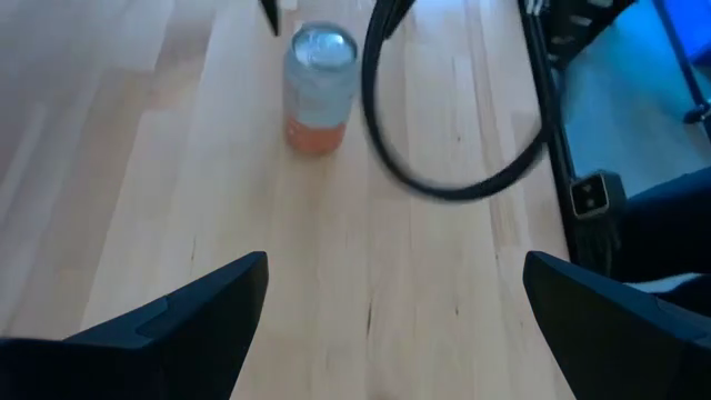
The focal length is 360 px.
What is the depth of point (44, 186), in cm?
31.7
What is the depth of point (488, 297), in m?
0.364
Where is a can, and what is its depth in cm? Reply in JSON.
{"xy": [322, 55], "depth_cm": 28.4}
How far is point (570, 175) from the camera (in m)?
0.438
